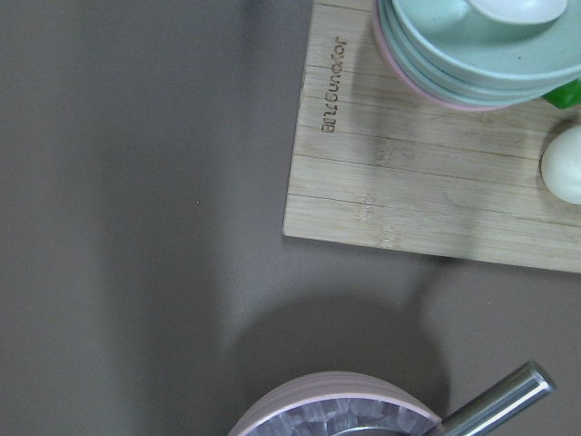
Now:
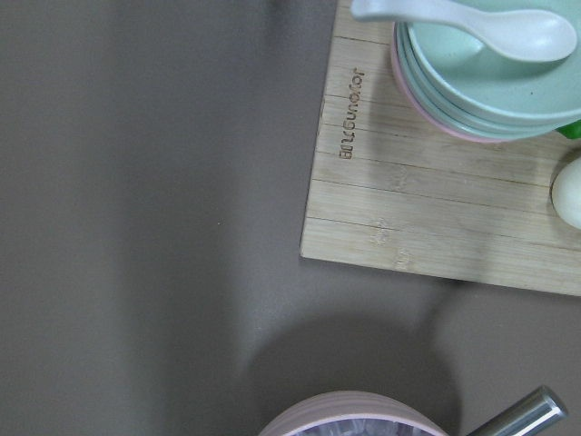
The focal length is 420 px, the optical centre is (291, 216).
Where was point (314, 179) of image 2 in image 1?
[296, 154]
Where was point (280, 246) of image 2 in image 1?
[263, 225]
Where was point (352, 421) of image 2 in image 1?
[337, 401]
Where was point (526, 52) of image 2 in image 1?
[514, 14]
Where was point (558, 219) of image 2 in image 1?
[548, 192]
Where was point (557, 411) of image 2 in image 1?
[545, 386]
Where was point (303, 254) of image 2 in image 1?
[286, 233]
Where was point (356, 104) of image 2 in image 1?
[338, 74]
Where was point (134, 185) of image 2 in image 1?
[109, 164]
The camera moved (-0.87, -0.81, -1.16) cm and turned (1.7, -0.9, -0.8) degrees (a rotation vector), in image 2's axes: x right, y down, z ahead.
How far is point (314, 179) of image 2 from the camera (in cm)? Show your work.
Same point in image 1: (296, 154)
Lens distortion: small
With the camera's turn undone = (296, 154) rotated by (-1.7, 0.9, 0.8) degrees = (303, 167)
Disparity in y = 167 - 179 = -12 px
Pixels from centre = 167 - 216 = -49 px
Depth = (focal length * move down - pixels from centre * move ahead) / disparity = (420 * (-0.81) - (-49) * (-1.16)) / (-12) = (-340.2 - 56.84) / (-12) = -397.04 / (-12) = 33.1 cm
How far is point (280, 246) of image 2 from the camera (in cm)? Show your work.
Same point in image 1: (263, 225)
Lens distortion: small
With the camera's turn undone = (263, 225) rotated by (-1.7, 0.9, 0.8) degrees = (269, 237)
Disparity in x = 269 - 280 = -11 px
Pixels from centre = 269 - 291 = -22 px
Depth = (focal length * move right - pixels from centre * move ahead) / disparity = (420 * (-0.87) - (-22) * (-1.16)) / (-11) = (-365.4 - 25.52) / (-11) = -390.92 / (-11) = 35.5 cm
